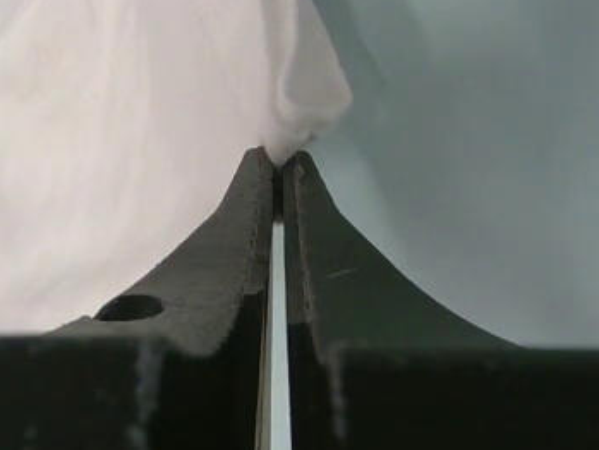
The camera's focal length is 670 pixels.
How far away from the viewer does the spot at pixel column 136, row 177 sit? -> 8.1 in
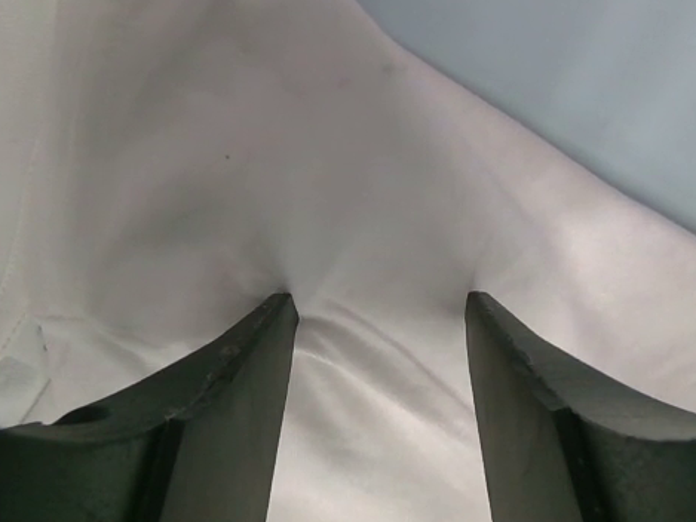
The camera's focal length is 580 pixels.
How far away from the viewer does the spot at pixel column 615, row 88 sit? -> 5.7 in
